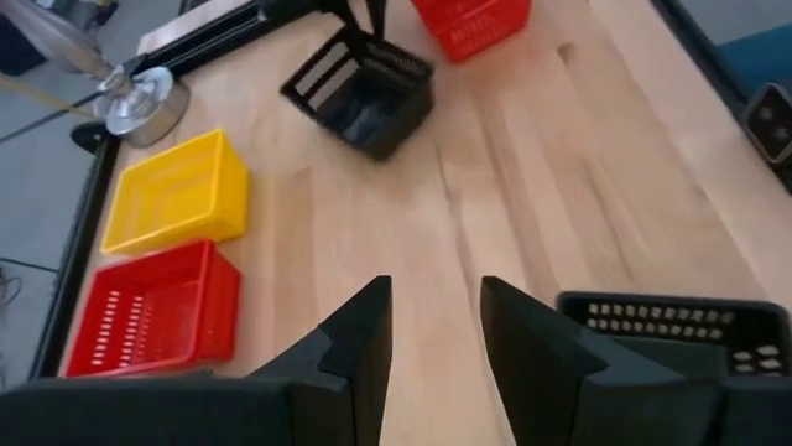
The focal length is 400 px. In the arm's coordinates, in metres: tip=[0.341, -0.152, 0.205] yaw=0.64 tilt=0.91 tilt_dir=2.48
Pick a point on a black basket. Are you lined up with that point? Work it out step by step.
Black basket: pixel (359, 87)
Where the gripper would land if lowered vertically: (511, 391)
Offset right in the picture ~ -0.128 m
Offset up in the picture ~ 0.339 m
Picture right, in the arm's axes = (cos(yaw), sin(yaw)) = (cos(0.64), sin(0.64)) = (0.802, 0.597)
Picture up, in the arm's axes = (-sin(yaw), cos(yaw)) = (-0.597, 0.802)
Move = offset right * picture right + offset up * picture up = -0.128 * (0.802, 0.597) + 0.339 * (-0.597, 0.802) = (-0.305, 0.195) m
Target = tip + move = (0.341, -0.152) + (-0.305, 0.195) = (0.036, 0.043) m
Length of the move = sqrt((-0.305)**2 + 0.195**2) = 0.362 m
Lined up (within 0.02 m)? 0.362 >= 0.02, so no
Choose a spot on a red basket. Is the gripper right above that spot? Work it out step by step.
Red basket: pixel (157, 326)
Where the gripper would land if lowered vertically: (511, 391)
Offset right in the picture ~ -0.357 m
Offset up in the picture ~ 0.079 m
Picture right, in the arm's axes = (cos(yaw), sin(yaw)) = (cos(0.64), sin(0.64)) = (0.802, 0.597)
Picture up, in the arm's axes = (-sin(yaw), cos(yaw)) = (-0.597, 0.802)
Move = offset right * picture right + offset up * picture up = -0.357 * (0.802, 0.597) + 0.079 * (-0.597, 0.802) = (-0.333, -0.150) m
Target = tip + move = (0.341, -0.152) + (-0.333, -0.150) = (0.008, -0.302) m
Length of the move = sqrt((-0.333)**2 + (-0.150)**2) = 0.365 m
Lined up (within 0.02 m)? 0.365 >= 0.02, so no
